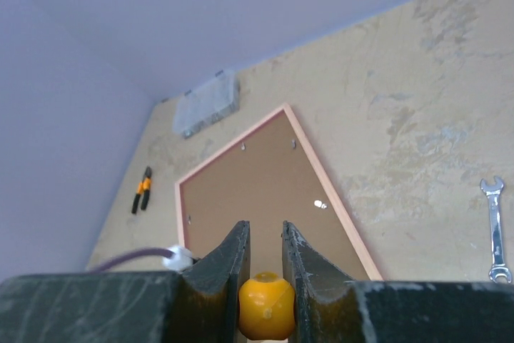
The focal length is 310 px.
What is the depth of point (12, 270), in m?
0.71
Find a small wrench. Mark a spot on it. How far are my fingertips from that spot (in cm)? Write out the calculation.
Where the fingertips would meet: at (268, 230), depth ≈ 14.8 cm
Small wrench: at (492, 191), depth ≈ 39.1 cm
Ahead = object depth − fingertip depth = 39.1 − 14.8 = 24.3 cm
Right of the fingertips ≈ 28.2 cm
Down from the fingertips ≈ -0.7 cm
Distance = √(ahead² + right² + down²) = √(24.3² + 28.2² + (-0.7)²) = 37.2 cm
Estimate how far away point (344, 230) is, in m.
0.47
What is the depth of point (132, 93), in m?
1.04
